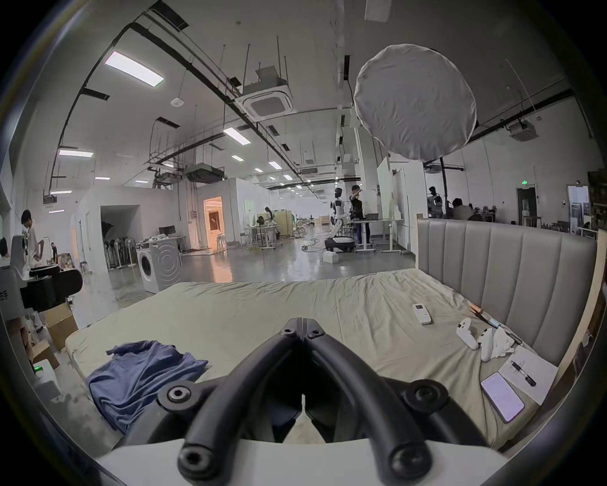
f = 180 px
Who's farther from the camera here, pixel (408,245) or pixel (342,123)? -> Pixel (342,123).
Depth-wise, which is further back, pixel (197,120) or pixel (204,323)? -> Pixel (197,120) is deeper.
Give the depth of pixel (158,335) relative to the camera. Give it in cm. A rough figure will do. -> Looks like 54 centimeters.
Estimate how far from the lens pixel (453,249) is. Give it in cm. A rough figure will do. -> Looks like 68 centimeters.
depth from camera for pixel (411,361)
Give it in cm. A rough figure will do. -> 38 centimeters.
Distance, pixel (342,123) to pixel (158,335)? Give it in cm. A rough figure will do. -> ~792 centimeters
